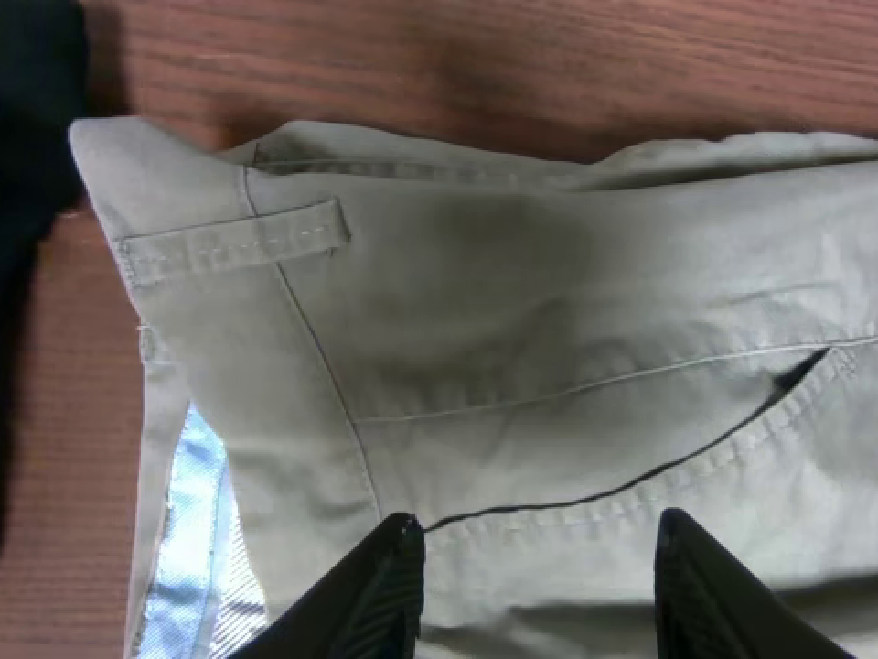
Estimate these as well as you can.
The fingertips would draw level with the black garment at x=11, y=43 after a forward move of 10.8 centimetres.
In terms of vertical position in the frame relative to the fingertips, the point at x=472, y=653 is further down.
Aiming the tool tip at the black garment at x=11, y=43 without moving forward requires 14.0 centimetres left and 7.2 centimetres up.
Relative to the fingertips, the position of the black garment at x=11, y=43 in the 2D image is higher.
